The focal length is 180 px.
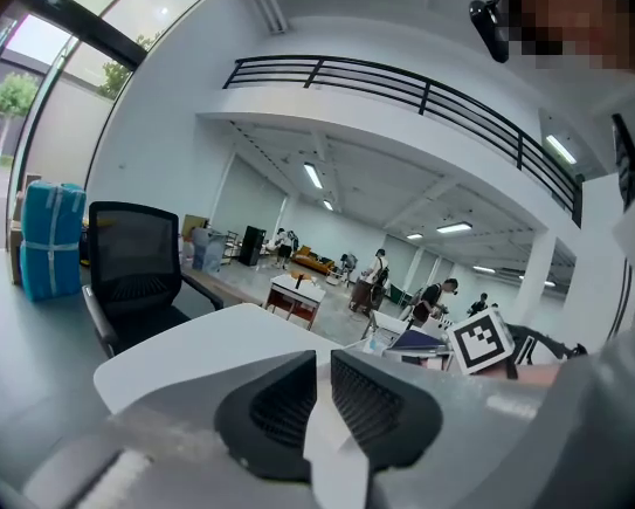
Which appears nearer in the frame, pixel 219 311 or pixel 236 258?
pixel 219 311

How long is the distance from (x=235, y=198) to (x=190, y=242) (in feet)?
5.56

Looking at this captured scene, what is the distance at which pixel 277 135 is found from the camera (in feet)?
9.21

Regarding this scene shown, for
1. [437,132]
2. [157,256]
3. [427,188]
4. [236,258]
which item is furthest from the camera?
[236,258]

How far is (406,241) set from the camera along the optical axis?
4891 mm

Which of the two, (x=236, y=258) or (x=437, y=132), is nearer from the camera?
(x=437, y=132)

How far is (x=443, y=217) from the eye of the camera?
3.32 meters

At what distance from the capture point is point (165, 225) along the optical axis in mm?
774

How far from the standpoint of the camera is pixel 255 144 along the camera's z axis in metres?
3.48

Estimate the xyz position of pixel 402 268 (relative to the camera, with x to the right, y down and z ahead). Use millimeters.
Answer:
(2550, 410, 4940)

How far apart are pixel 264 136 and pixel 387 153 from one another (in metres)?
2.31

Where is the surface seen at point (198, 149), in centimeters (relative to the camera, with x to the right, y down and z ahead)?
(-203.6, -182.2, 243.6)

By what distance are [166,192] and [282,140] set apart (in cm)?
221.1

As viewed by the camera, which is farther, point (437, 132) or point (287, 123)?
point (287, 123)

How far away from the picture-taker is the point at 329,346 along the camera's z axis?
593 millimetres

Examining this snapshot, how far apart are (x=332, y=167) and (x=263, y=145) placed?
1608 millimetres

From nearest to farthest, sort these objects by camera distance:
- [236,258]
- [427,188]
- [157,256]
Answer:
[157,256] → [427,188] → [236,258]

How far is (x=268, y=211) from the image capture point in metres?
5.42

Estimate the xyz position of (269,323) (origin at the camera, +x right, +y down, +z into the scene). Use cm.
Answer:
(-17.8, 25.6, 61.3)

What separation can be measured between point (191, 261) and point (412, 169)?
3911 millimetres

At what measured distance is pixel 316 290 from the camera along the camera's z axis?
211.6 cm

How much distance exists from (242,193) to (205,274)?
225.1 centimetres

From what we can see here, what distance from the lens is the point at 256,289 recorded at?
324.8 cm
